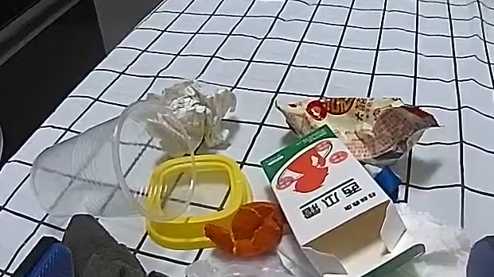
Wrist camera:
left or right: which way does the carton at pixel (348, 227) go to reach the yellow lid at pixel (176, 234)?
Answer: left
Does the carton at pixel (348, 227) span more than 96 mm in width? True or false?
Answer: false
